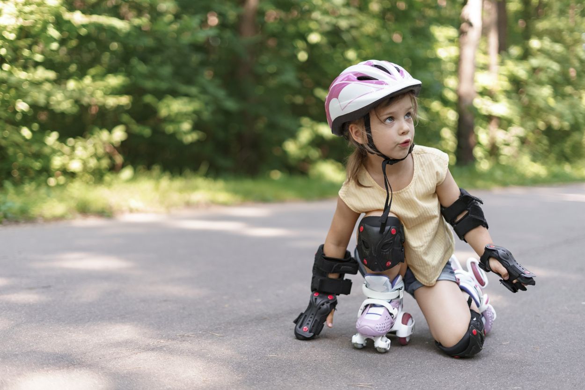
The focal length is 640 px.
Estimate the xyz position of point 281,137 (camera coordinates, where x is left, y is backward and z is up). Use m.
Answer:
(0.22, -13.34, 1.18)

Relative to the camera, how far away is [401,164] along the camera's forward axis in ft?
10.3

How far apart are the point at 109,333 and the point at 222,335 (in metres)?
0.56

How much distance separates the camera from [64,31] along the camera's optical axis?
7977mm

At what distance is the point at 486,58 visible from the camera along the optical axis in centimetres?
1927

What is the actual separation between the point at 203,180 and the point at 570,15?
16819 millimetres

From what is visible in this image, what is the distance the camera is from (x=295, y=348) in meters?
3.04

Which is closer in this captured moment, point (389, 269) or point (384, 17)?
point (389, 269)

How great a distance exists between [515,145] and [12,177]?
50.8ft

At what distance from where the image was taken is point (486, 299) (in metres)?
3.29

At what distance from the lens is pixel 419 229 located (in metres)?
3.15

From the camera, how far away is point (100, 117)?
34.4 ft

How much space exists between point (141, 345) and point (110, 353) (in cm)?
18

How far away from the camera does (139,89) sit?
11.3 meters

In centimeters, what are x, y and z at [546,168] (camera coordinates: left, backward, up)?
(-682, -1728, 70)

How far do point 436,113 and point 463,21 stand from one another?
7503 mm

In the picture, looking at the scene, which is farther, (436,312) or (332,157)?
(332,157)

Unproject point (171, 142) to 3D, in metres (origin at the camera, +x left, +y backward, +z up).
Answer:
(2.34, -12.45, 1.01)

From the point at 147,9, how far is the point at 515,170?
9.60 m

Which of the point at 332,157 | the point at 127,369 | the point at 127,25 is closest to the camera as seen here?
the point at 127,369

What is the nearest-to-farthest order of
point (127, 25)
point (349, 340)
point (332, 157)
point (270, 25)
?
point (349, 340), point (127, 25), point (270, 25), point (332, 157)

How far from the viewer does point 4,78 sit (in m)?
7.30
